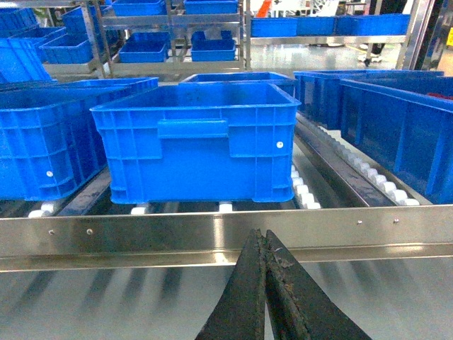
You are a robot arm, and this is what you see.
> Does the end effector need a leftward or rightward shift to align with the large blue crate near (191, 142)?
left
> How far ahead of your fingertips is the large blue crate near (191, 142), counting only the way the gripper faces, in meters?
About 0.327m along the axis.
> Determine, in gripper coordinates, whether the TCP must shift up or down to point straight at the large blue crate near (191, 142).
It's down.
